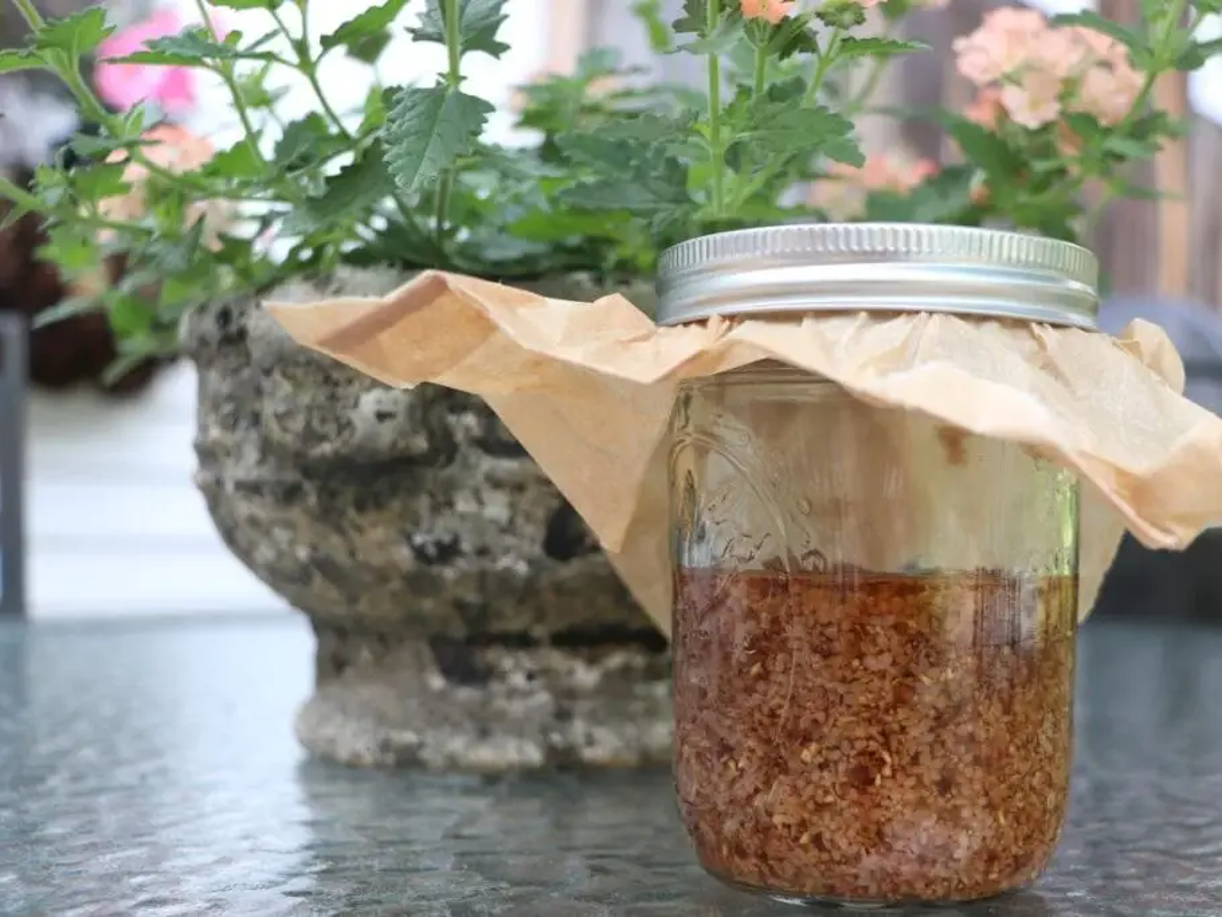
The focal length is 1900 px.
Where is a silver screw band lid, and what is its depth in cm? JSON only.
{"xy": [880, 273], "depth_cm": 37.8}
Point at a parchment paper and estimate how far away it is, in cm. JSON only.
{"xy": [880, 361], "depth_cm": 36.3}
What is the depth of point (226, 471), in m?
0.508
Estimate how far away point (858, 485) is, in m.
0.395
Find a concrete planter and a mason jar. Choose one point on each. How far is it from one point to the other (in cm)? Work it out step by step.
Concrete planter: at (418, 560), depth ~ 49.1 cm
Mason jar: at (868, 582), depth ~ 38.7 cm
Difference in the image plane ~ 10.6 cm
Depth difference = 49.1 - 38.7 = 10.4 cm
Total distance = sqrt(difference in the image plane**2 + depth difference**2) = sqrt(10.6**2 + 10.4**2) = 14.8 cm
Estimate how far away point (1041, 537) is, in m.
0.406
